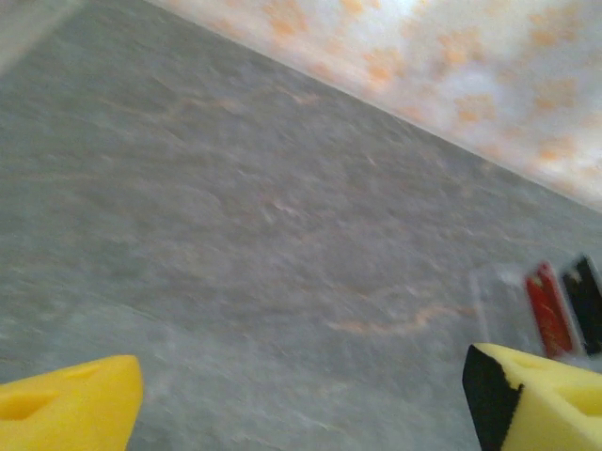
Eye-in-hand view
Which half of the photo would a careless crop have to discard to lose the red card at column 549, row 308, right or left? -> right
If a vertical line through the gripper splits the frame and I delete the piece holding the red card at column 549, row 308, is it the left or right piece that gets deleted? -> right
